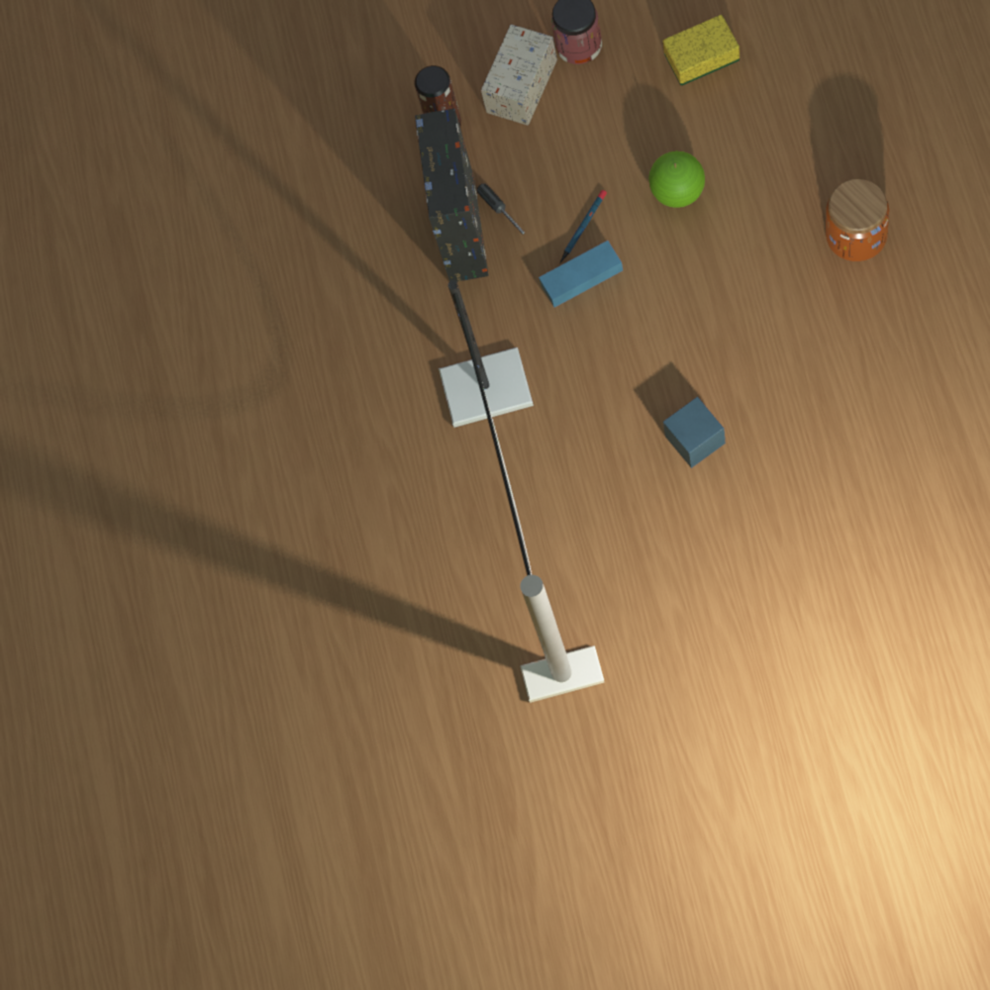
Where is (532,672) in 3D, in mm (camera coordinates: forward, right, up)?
(3363, 51, -244)

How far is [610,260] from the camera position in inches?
139.67

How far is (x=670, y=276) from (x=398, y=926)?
1014 mm

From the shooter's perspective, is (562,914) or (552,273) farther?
(552,273)

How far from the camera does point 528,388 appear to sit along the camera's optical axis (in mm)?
3510

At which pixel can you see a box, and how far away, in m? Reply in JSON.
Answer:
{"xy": [451, 195], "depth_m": 3.404}

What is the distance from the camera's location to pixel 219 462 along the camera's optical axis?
3.54 meters

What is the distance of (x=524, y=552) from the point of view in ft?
9.97

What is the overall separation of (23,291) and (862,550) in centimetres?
131.1

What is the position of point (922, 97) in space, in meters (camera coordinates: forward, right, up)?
(3.608, 0.630, 0.586)

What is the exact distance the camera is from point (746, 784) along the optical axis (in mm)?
3290

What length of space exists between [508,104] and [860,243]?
570 mm

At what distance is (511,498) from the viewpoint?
311.1cm

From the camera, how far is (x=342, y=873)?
3.31 m

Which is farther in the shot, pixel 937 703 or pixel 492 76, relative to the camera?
pixel 492 76

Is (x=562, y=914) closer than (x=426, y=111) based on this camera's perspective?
Yes

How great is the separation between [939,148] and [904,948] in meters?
1.17

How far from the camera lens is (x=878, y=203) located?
135.74 inches

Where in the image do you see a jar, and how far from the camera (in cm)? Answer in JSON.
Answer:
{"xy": [576, 31], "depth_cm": 360.6}
